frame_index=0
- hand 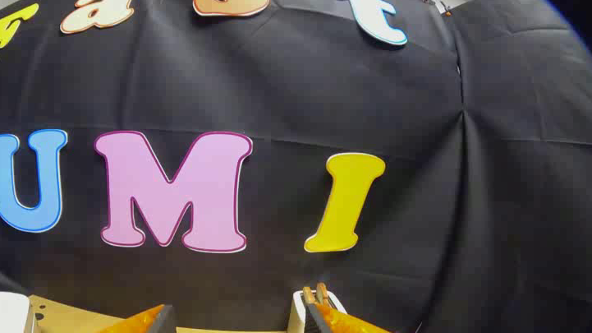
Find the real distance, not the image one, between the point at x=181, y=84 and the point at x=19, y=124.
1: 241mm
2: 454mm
2
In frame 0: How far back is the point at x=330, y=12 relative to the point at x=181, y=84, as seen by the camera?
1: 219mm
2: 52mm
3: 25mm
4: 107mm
4
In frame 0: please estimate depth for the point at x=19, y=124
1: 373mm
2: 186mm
1
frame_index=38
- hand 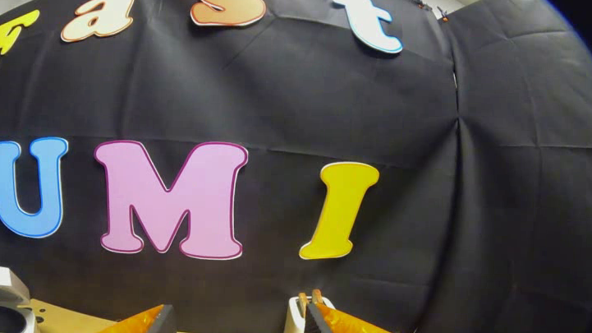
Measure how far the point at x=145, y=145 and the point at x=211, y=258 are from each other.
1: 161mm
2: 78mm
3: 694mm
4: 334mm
4
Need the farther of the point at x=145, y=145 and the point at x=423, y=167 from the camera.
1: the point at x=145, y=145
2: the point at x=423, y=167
2
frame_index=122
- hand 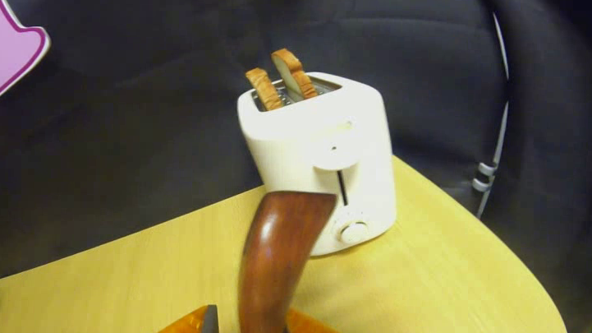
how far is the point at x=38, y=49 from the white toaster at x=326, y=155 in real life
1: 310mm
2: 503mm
1
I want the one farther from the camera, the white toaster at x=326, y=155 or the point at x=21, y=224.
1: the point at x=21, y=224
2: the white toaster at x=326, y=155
1
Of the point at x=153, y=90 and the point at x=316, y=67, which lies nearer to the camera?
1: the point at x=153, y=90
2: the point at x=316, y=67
1
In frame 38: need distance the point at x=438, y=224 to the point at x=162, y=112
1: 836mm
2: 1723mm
1
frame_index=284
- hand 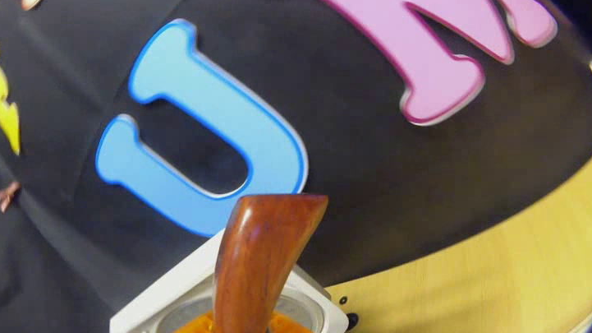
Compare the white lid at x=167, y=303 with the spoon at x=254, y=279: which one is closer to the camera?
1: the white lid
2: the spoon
2
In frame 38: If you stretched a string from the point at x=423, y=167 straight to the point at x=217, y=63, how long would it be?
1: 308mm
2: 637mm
2
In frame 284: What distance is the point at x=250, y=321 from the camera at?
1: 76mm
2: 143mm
1
